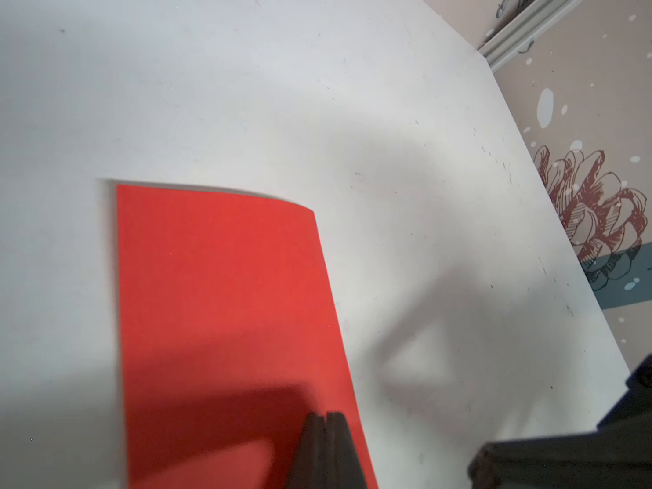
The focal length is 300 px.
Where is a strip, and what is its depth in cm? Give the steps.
Location: (222, 283)
Endpoints: (121, 359), (344, 350)
Size in pixels = √((344 − 121)² + (359 − 350)²) = 223 px
Actual size ≈ 7.5 cm
Distance from the camera = focal length × actual size ÷ size in pixels = 300 × 7.5 ÷ 223 = 10.1 cm
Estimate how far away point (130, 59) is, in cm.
10.3
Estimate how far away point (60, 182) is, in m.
0.08
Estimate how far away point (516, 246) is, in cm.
31.5
